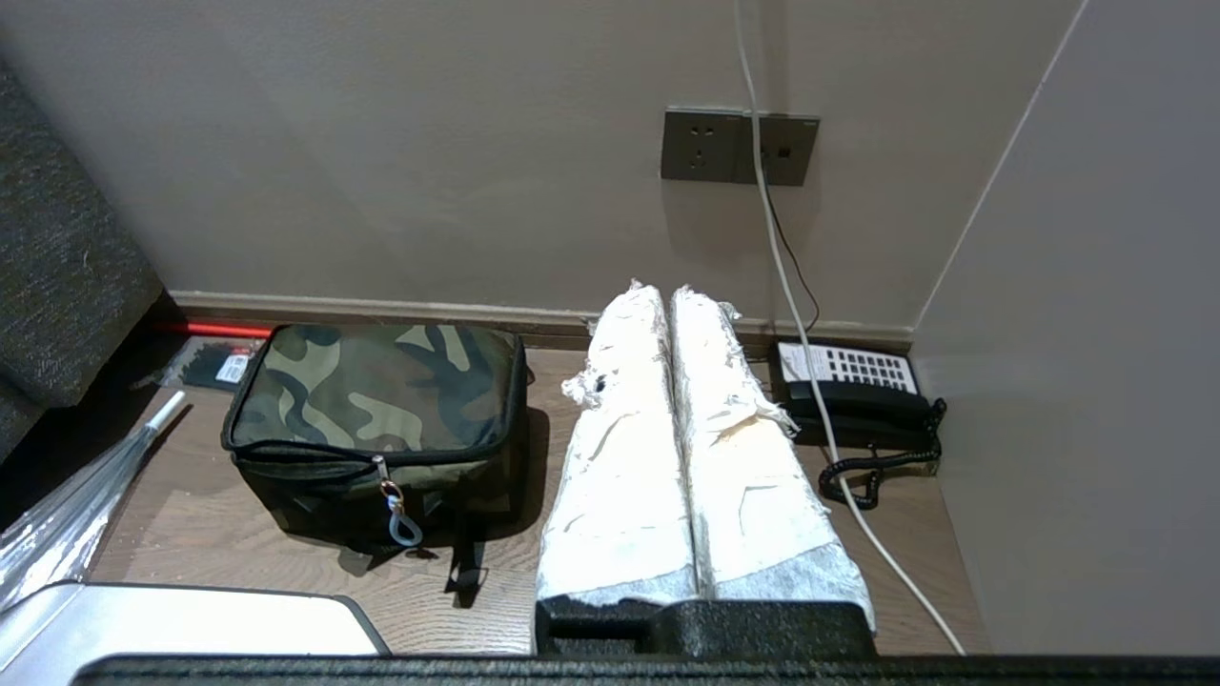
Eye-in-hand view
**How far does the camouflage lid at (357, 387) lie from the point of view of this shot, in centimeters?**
71.6 centimeters

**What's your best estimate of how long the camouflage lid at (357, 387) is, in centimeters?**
30.9 centimeters

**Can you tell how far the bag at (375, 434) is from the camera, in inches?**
26.8 inches

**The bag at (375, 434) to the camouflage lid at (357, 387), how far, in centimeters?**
7.0 centimeters

